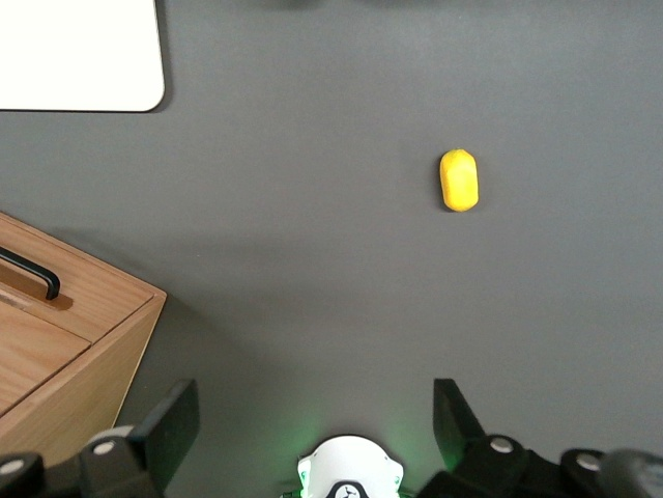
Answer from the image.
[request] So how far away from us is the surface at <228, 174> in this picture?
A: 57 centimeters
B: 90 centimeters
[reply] A
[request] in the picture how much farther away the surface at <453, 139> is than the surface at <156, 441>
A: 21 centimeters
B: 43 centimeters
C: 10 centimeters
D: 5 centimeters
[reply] B
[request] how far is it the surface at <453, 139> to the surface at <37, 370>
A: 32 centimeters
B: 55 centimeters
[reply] B
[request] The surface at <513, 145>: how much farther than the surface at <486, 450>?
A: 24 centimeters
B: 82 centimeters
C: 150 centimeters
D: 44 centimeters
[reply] D
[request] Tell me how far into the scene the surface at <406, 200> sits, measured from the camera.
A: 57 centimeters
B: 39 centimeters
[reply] A
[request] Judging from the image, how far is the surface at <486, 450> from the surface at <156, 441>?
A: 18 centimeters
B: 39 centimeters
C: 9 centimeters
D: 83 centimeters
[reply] C
